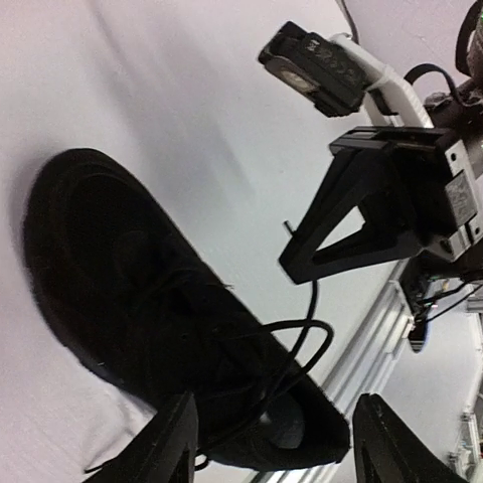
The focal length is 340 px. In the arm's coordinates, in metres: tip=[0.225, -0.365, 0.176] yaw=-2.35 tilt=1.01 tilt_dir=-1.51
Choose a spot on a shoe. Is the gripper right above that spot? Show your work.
Shoe: at (128, 302)
Where the gripper would land: (133, 362)
Gap right in the image ≈ -0.007 m
Gap up in the image ≈ 0.034 m
Image right, in the arm's axes = (cos(yaw), sin(yaw)) = (cos(-2.35), sin(-2.35)) = (-0.703, -0.711)
Image up, in the arm's axes = (-sin(yaw), cos(yaw)) = (0.711, -0.703)
Move = gap right × image right + gap up × image up = -0.007 × (-0.703, -0.711) + 0.034 × (0.711, -0.703) = (0.029, -0.019) m
Target = tip + move = (0.225, -0.365) + (0.029, -0.019) = (0.254, -0.384) m
Distance to move = √(0.029² + (-0.019)²) = 0.035 m
Lined up (within 0.02 m)? 0.035 ≥ 0.02, so no
